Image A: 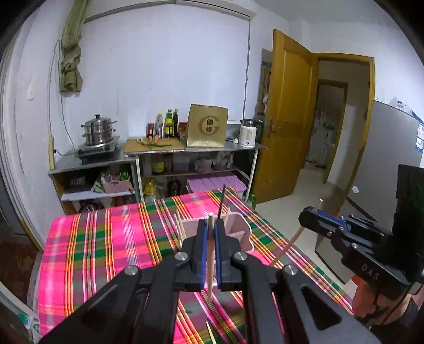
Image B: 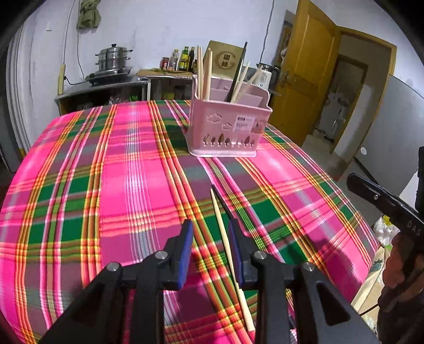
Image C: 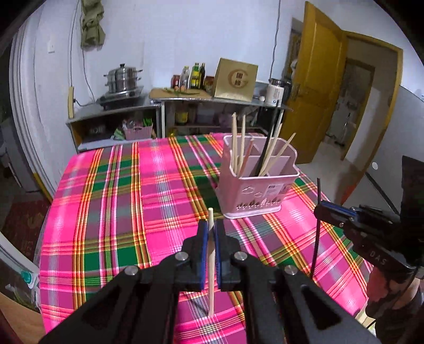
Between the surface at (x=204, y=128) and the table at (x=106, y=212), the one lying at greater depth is the surface at (x=204, y=128).
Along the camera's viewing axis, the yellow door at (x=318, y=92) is 49.3 in out.
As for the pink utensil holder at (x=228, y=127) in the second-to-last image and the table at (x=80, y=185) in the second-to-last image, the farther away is the pink utensil holder.
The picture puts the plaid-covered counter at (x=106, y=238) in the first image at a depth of 15.9 in.
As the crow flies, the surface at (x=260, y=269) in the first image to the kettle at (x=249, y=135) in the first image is 52.8 in.
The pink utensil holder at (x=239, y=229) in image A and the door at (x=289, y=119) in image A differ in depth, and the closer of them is the pink utensil holder.
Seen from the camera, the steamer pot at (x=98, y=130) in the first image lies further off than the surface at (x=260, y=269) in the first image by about 34.8 in.
